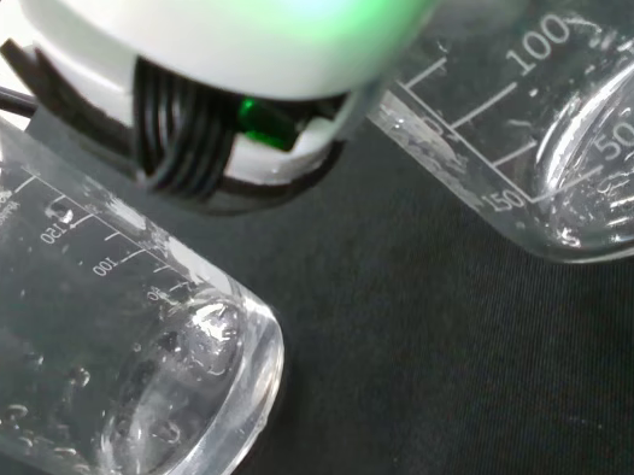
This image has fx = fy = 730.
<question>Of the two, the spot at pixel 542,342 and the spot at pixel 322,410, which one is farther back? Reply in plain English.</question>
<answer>In terms of distance to the camera, between the spot at pixel 542,342 and the spot at pixel 322,410 the larger belongs to the spot at pixel 322,410.</answer>
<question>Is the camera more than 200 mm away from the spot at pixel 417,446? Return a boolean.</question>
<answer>false</answer>
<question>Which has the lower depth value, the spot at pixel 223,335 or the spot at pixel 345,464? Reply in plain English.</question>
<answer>Of the spot at pixel 223,335 and the spot at pixel 345,464, the lower depth value goes to the spot at pixel 345,464.</answer>
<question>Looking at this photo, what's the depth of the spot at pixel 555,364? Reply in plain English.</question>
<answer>The spot at pixel 555,364 has a depth from the camera of 137 mm.</answer>
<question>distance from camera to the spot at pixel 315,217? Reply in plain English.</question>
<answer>The range from the camera to the spot at pixel 315,217 is 222 mm.</answer>
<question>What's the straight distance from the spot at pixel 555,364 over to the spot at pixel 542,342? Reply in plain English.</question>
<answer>From the spot at pixel 555,364 to the spot at pixel 542,342 it is 6 mm.</answer>
